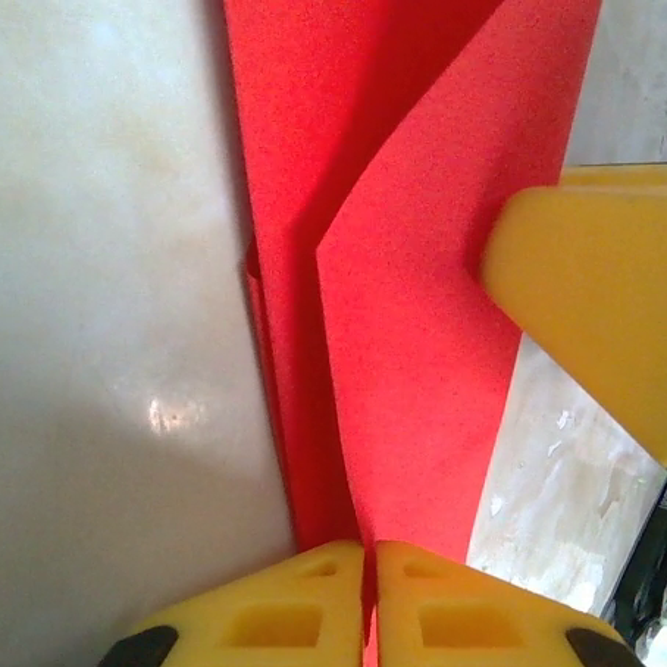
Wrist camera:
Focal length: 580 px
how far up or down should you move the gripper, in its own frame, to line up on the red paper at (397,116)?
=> Up by 67mm
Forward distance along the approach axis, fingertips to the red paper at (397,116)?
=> Around 19mm
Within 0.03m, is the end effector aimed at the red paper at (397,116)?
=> No
